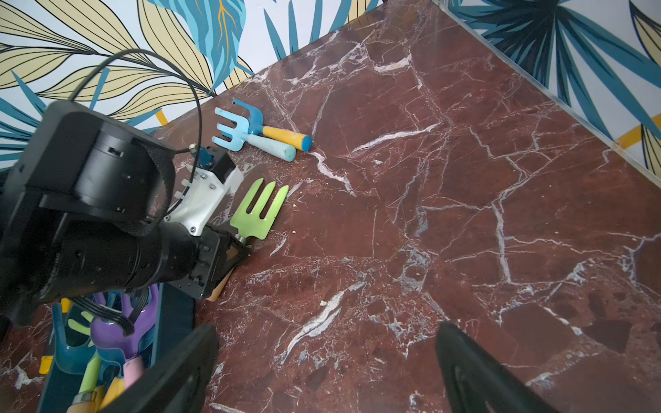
With the gripper as reference, the rake sits to the left.
